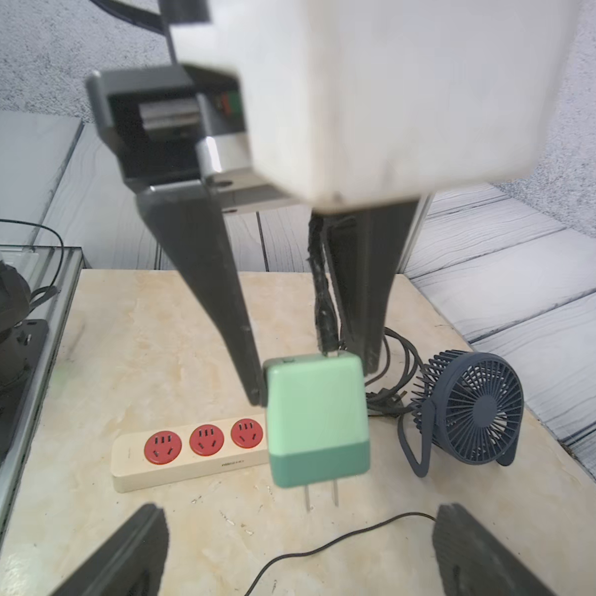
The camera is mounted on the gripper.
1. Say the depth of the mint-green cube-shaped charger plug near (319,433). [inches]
5.1 inches
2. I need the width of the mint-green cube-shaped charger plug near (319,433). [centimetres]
3.9 centimetres
